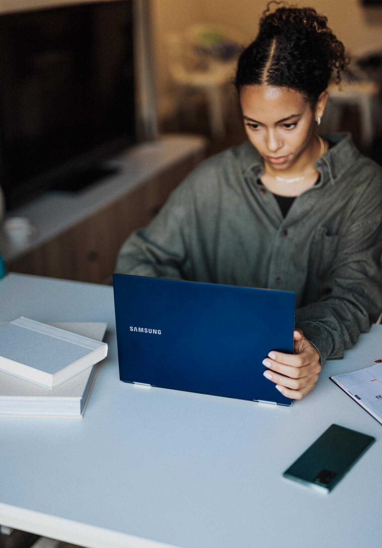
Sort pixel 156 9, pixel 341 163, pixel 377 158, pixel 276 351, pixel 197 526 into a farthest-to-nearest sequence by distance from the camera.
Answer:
1. pixel 156 9
2. pixel 377 158
3. pixel 341 163
4. pixel 276 351
5. pixel 197 526

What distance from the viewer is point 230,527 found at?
818 mm

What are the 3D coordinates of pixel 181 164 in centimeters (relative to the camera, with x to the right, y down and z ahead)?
(-5, -65, 364)

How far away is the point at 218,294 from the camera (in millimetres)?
992

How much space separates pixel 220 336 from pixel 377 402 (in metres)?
0.30

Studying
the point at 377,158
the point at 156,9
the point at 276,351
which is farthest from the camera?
the point at 156,9

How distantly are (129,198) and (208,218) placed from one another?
4.81 ft

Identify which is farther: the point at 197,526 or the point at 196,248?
the point at 196,248

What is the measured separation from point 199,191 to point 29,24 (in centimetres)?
133

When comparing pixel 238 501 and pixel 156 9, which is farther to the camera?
pixel 156 9

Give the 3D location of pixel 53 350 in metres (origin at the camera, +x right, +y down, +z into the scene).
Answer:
(-0.25, 0.14, 1.10)

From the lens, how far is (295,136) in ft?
4.60

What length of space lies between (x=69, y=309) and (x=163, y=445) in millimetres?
525

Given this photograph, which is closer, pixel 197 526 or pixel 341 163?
pixel 197 526

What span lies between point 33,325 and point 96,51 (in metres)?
2.25

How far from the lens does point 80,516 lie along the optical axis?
84 cm

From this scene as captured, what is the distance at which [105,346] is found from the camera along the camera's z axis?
114 centimetres

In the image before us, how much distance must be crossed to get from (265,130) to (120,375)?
2.13ft

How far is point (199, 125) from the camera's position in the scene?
6.30 meters

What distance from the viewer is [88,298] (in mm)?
1452

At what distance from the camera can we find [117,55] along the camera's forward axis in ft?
10.9

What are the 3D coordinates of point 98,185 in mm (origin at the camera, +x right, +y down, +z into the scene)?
(-463, -446, 3072)

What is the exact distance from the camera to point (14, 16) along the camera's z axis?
95.0 inches
